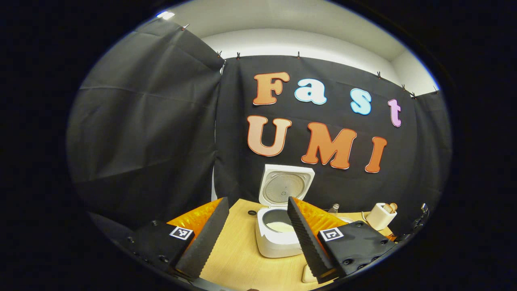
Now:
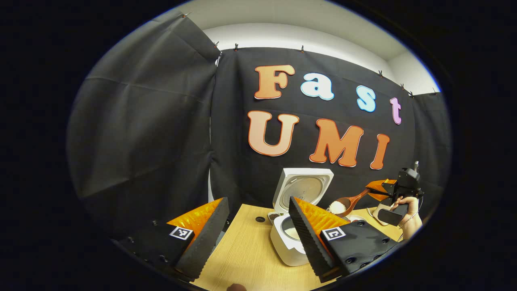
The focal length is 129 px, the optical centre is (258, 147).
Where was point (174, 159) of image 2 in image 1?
[181, 155]
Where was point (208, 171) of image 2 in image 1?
[212, 168]
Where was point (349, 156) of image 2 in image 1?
[341, 158]
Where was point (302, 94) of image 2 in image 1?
[296, 100]
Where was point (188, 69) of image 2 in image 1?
[194, 79]
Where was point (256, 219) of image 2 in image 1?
[248, 212]
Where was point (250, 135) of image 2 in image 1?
[249, 137]
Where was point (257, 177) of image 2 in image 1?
[254, 175]
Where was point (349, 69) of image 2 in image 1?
[345, 72]
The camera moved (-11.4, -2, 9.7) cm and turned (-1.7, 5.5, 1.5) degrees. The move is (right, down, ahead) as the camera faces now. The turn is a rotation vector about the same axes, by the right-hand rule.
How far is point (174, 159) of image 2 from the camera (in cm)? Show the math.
Same point in image 1: (181, 155)
Lens distortion: too large to triangulate
Depth ≈ 58.4 cm
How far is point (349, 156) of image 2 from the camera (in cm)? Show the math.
Same point in image 1: (341, 158)
Lens distortion: too large to triangulate
Depth ≈ 73.0 cm
